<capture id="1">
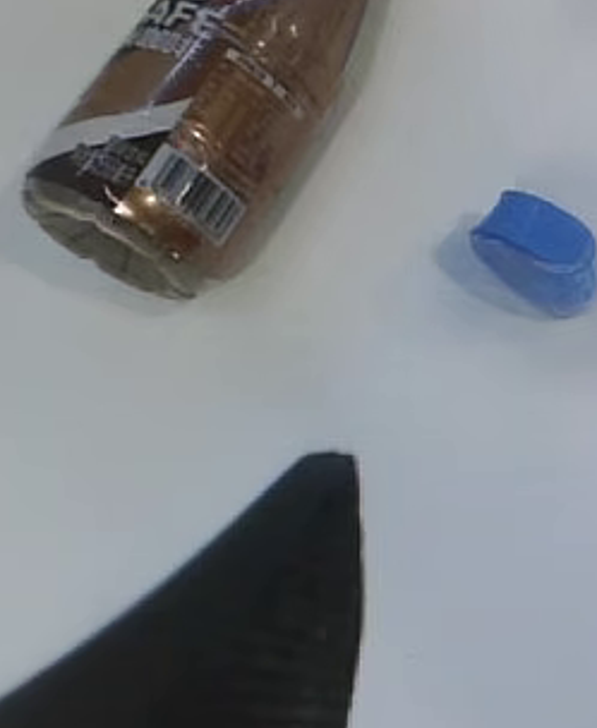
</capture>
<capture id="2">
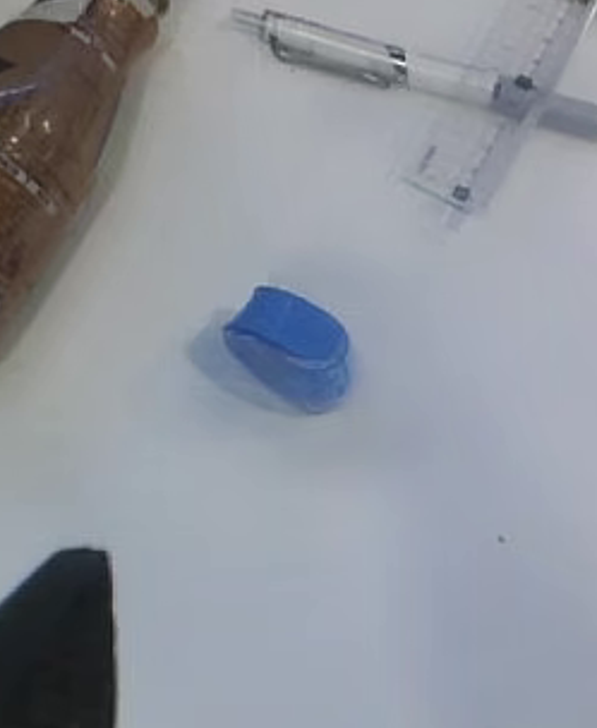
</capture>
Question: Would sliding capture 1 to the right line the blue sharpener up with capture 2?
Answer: no

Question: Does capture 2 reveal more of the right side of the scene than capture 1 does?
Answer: yes

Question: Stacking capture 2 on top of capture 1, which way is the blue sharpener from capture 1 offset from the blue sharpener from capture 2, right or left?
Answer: right

